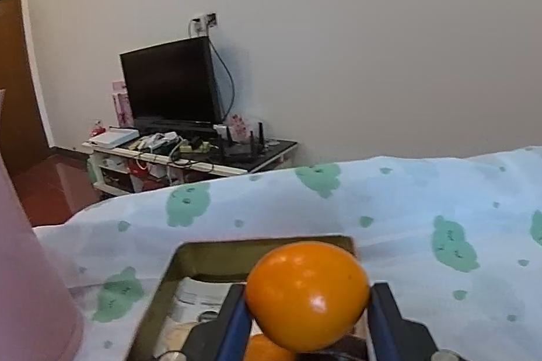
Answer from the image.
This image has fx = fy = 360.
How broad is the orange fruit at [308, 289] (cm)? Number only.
3.7
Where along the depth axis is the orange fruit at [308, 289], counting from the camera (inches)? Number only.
4.0
